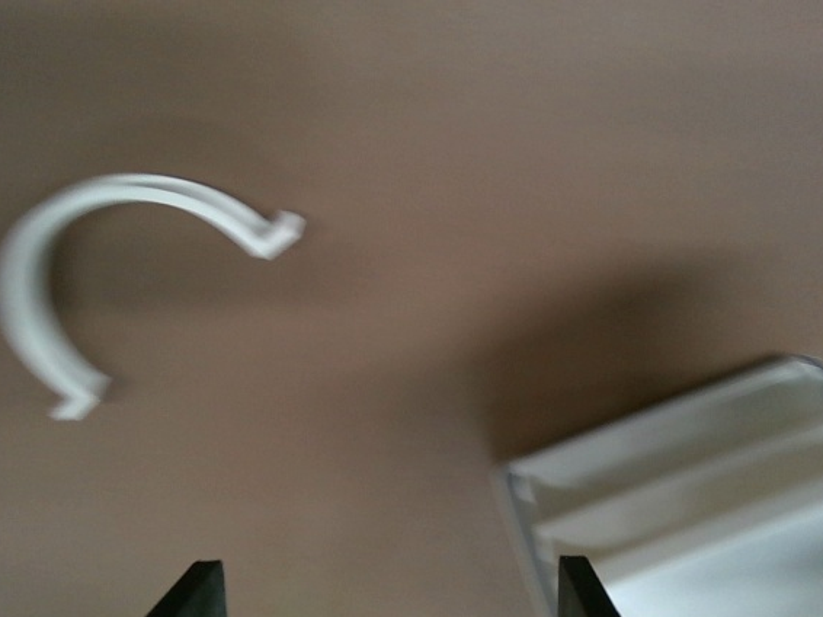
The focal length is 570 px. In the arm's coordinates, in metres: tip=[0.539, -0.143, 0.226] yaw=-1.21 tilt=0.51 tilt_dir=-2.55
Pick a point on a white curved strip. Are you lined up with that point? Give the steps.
White curved strip: pixel (26, 316)
Spot straight below the gripper: (364, 256)
Error right in the picture: about -0.197 m
Error up in the picture: about -0.013 m
Picture right, in the arm's axes = (cos(yaw), sin(yaw)) = (cos(-1.21), sin(-1.21)) = (0.353, -0.936)
Picture up, in the arm's axes = (-sin(yaw), cos(yaw)) = (0.936, 0.353)
Move = error right * picture right + error up * picture up = -0.197 * (0.353, -0.936) + (-0.013) * (0.936, 0.353) = (-0.082, 0.180) m
Target = tip + move = (0.539, -0.143) + (-0.082, 0.180) = (0.457, 0.037) m
Length of the move = sqrt((-0.082)^2 + 0.180^2) = 0.198 m
Lined up (within 0.02 m)? 0.198 >= 0.02, so no
